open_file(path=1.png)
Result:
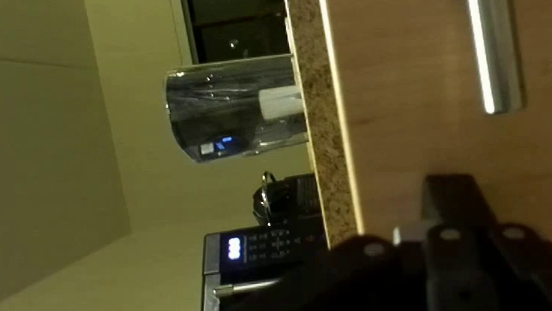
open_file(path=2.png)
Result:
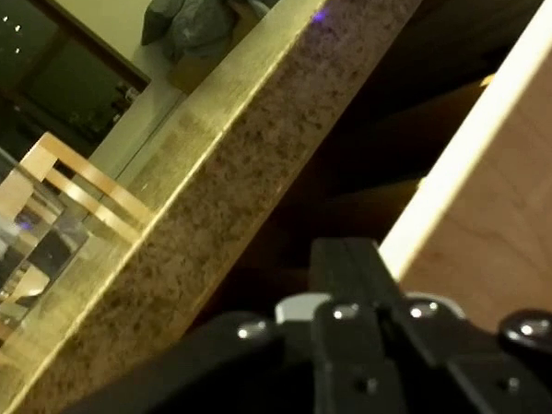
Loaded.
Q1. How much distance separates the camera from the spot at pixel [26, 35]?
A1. 4.57m.

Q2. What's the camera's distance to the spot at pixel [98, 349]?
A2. 0.29m.

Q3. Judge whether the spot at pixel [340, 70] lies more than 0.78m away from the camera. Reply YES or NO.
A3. NO.

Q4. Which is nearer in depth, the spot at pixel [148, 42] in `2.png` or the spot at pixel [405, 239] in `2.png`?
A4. The spot at pixel [405, 239] in `2.png`.

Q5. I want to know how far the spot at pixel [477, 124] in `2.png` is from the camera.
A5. 0.21m.

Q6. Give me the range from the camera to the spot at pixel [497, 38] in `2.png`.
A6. 0.40m.

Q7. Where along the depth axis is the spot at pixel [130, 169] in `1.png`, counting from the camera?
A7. 5.31m.

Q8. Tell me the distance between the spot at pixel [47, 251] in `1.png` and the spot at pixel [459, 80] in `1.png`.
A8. 4.63m.

